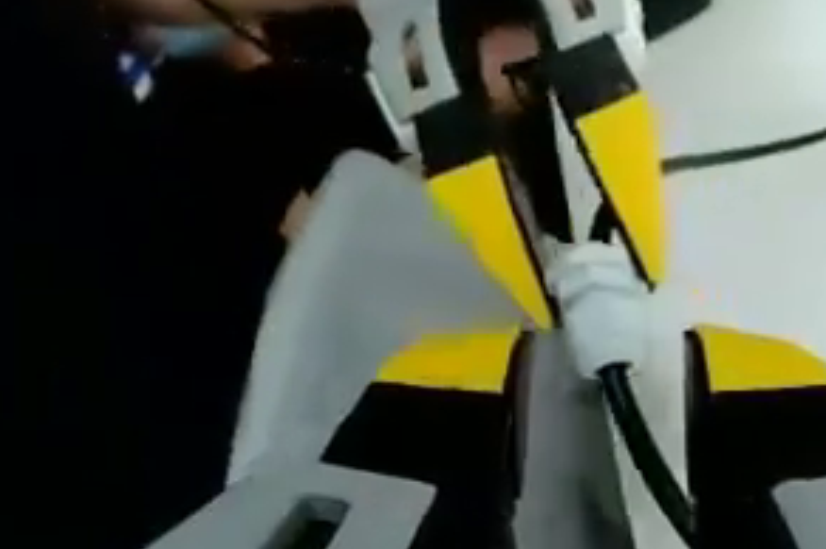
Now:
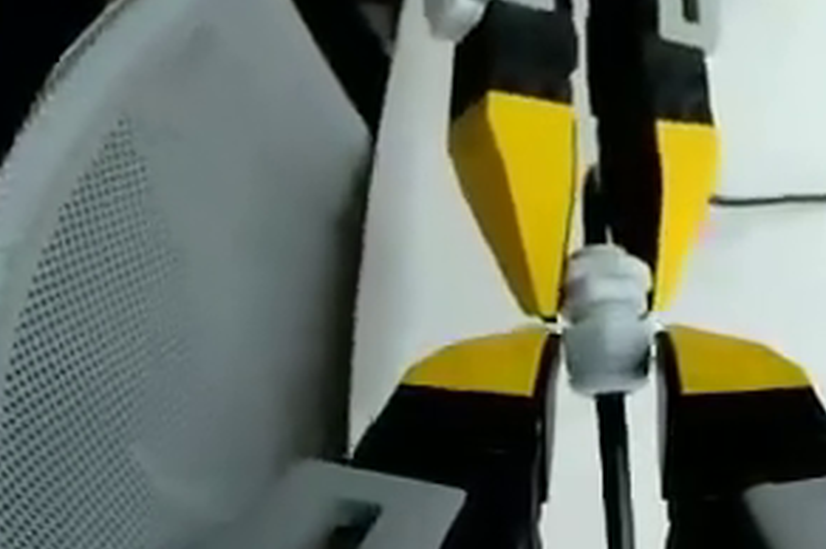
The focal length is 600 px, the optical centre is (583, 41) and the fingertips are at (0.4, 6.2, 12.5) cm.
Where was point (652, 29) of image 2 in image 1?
[553, 48]
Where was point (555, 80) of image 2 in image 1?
[475, 143]
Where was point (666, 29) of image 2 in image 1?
[563, 40]
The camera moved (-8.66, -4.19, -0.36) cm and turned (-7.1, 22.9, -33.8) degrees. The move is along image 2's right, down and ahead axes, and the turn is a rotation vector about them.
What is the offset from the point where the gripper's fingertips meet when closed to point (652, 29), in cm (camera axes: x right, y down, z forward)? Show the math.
Same point in image 1: (553, 48)
Lens distortion: small
Corrected for the turn = (553, 48) rotated by (7.1, -22.9, 33.8) degrees = (332, -121)
Parallax in x = 332 - 652 = -320 px
Pixels from centre = 332 - 583 = -251 px
Depth = (focal length * move right - pixels from centre * move ahead) / parallax = (600 * (-8.66) - (-251) * (-0.36)) / (-320) = (-5196 - 90.36) / (-320) = -5286.36 / (-320) = 16.5 cm
Right of the camera = (x - centre x) * depth / focal length = (652 - 583) * 16.5 / 600 = 1.9 cm
Down from the camera = (y - centre y) * depth / focal length = (29 - 41) * 16.5 / 600 = -0.3 cm
Offset = (right, down, depth) - fingertips = (1.9, -0.3, 16.5) - (0.4, 6.2, 12.5) = (1.5, -6.5, 4.0) cm
Between the fingers? no
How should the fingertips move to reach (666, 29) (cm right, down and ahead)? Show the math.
Same point in image 1: (563, 40)
Lens distortion: small
Corrected for the turn = (563, 40) rotated by (7.1, -22.9, 33.8) degrees = (347, -122)
Parallax in x = 347 - 666 = -319 px
Pixels from centre = 347 - 583 = -236 px
Depth = (focal length * move right - pixels from centre * move ahead) / parallax = (600 * (-8.66) - (-236) * (-0.36)) / (-319) = (-5196 - 84.96) / (-319) = -5280.96 / (-319) = 16.6 cm
Right of the camera = (x - centre x) * depth / focal length = (666 - 583) * 16.6 / 600 = 2.3 cm
Down from the camera = (y - centre y) * depth / focal length = (29 - 41) * 16.6 / 600 = -0.3 cm
Offset = (right, down, depth) - fingertips = (2.3, -0.3, 16.6) - (0.4, 6.2, 12.5) = (1.9, -6.5, 4.1) cm
Between the fingers? no
